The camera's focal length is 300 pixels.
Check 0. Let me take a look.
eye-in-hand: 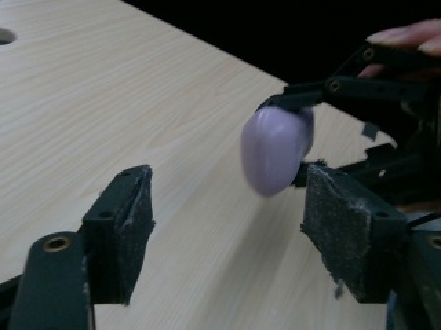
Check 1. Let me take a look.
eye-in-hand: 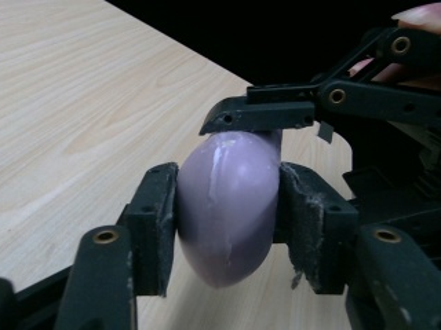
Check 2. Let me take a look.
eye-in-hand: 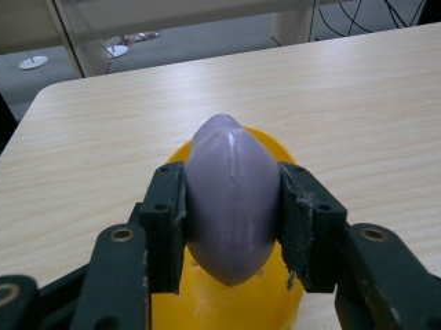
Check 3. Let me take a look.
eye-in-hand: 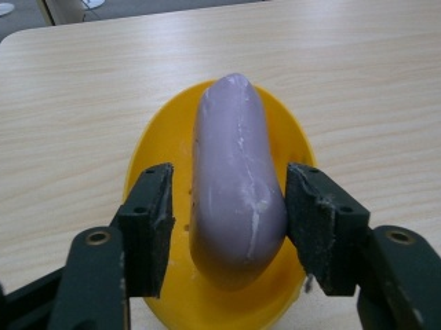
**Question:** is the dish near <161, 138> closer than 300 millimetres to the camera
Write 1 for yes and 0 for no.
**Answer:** 1

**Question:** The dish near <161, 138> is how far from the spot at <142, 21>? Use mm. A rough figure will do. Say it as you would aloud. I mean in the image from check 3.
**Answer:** Two hundred forty-six millimetres.

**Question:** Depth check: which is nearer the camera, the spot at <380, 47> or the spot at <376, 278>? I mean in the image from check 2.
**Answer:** The spot at <376, 278>.

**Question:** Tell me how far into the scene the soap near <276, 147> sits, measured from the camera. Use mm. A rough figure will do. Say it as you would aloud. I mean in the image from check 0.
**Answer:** One hundred sixty-five millimetres.

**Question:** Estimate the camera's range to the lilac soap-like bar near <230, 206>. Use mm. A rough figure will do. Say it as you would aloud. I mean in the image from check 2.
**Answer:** Eighty-one millimetres.

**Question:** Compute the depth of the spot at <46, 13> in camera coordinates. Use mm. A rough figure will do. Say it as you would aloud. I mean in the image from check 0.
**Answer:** Four hundred fifty millimetres.

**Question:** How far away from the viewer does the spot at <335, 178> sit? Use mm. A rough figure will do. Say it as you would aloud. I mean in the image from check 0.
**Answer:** Ninety-one millimetres.

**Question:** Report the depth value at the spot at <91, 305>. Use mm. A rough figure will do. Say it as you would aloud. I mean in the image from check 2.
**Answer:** Forty-nine millimetres.

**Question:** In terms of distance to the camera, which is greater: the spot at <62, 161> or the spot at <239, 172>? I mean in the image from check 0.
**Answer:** The spot at <239, 172>.

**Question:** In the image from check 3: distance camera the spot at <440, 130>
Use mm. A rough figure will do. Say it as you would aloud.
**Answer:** Two hundred eighteen millimetres.

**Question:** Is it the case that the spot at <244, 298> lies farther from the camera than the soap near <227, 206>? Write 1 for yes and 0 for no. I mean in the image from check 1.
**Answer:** 1

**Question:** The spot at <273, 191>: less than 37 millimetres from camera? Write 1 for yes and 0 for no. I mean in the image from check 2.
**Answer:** 0

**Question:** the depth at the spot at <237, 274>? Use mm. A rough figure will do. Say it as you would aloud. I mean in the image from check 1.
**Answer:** Eighty-seven millimetres.

